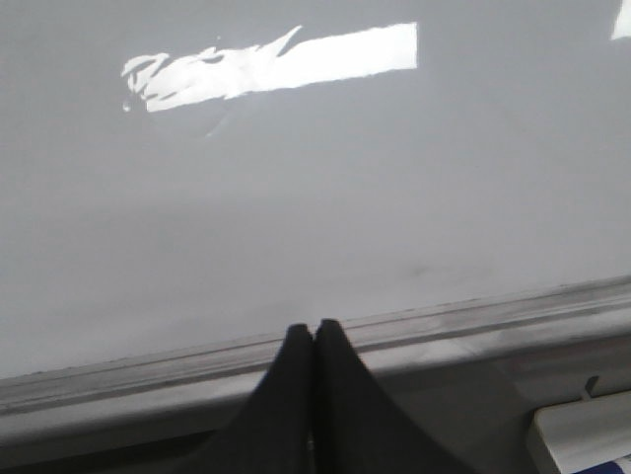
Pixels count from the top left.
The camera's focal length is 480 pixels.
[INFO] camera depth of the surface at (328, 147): 19 centimetres
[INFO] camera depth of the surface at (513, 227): 20 centimetres
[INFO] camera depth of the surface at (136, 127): 18 centimetres
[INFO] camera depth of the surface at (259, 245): 18 centimetres
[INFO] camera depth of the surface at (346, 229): 18 centimetres
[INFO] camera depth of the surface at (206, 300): 17 centimetres
